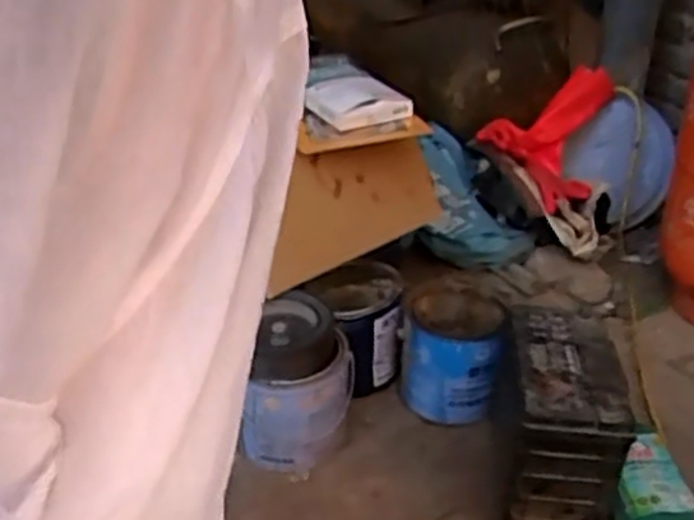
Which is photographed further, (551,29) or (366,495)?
(551,29)

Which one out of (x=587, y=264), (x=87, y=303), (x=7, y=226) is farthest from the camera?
(x=587, y=264)

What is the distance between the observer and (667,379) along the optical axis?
136.3 cm

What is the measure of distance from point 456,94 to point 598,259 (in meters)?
0.43

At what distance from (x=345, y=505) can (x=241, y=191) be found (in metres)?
0.83

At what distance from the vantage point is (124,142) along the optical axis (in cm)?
21.0

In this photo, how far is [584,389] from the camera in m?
0.91

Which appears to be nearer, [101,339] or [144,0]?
[144,0]

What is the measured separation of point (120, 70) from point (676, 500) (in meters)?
0.95

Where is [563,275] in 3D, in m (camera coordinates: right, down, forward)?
(0.407, 0.030, 1.508)

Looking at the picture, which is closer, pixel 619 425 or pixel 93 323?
pixel 93 323

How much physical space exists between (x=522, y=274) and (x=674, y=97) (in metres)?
0.67

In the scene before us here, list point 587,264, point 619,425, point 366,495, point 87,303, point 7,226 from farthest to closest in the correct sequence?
point 587,264 → point 366,495 → point 619,425 → point 87,303 → point 7,226

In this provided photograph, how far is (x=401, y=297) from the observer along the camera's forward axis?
46.02 inches

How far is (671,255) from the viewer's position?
1.42 meters

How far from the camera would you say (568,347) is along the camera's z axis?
1.00 metres

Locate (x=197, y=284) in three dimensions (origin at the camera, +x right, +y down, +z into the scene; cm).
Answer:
(-4.3, 0.7, 24.0)

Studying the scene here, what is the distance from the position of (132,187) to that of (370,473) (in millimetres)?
887

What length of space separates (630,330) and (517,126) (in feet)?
1.68

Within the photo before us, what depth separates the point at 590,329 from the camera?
1055 mm

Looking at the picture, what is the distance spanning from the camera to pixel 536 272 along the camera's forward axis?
151.8cm

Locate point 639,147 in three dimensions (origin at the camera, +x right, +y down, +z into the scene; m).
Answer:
(0.594, -0.229, 1.626)

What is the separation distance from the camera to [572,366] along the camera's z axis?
96.5cm
